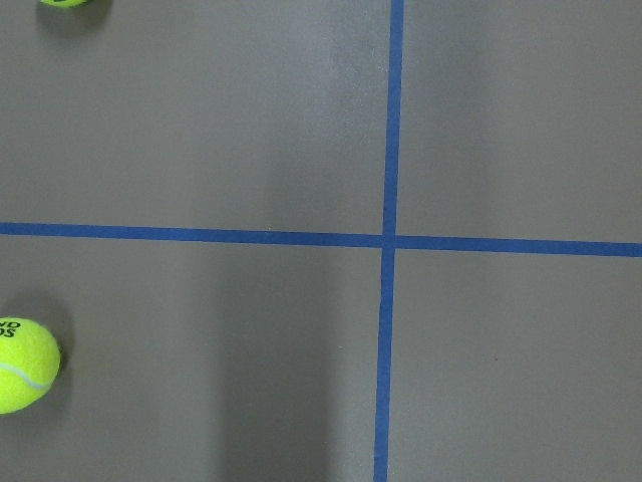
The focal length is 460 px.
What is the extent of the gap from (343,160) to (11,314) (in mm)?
301

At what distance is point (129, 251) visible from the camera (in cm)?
37.5

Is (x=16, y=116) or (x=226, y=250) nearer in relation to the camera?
(x=226, y=250)

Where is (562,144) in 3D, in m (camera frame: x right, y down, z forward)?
(0.181, -0.072, 0.348)

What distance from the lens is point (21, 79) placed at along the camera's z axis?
0.394m

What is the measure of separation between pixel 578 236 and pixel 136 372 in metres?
0.355

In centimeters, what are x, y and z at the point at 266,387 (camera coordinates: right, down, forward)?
(-4.2, 11.4, 35.7)

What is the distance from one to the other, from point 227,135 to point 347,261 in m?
0.141

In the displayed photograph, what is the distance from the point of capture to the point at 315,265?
360mm

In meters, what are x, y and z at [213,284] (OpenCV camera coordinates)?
(-0.085, 0.036, 0.366)

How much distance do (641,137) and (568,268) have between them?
0.112 metres

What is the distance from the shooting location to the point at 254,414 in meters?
0.356

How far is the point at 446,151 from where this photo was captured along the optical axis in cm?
35.6

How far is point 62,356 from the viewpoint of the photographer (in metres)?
0.374

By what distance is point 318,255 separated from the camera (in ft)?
1.181

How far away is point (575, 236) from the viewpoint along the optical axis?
34.3cm

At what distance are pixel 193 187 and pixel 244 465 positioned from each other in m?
0.221

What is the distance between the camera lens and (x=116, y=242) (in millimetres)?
376

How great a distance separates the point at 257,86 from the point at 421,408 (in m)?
0.281

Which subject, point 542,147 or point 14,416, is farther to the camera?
point 14,416
